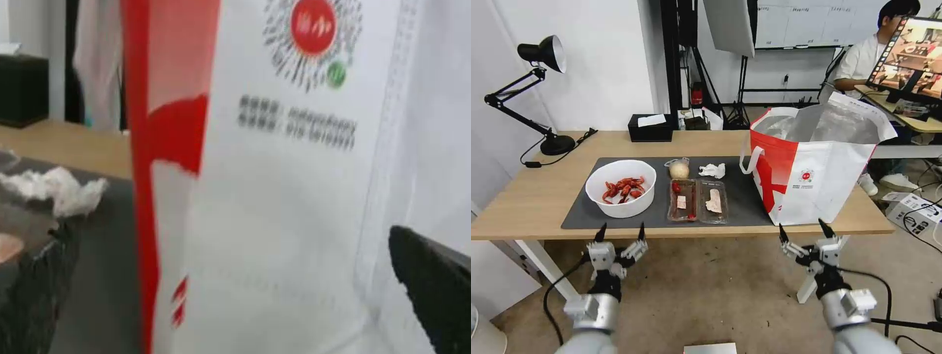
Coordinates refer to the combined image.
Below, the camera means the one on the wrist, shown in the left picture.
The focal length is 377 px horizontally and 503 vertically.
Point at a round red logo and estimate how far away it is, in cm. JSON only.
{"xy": [314, 24], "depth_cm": 17.2}
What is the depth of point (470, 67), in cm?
16.8
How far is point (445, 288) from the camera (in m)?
0.096
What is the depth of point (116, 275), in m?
0.384
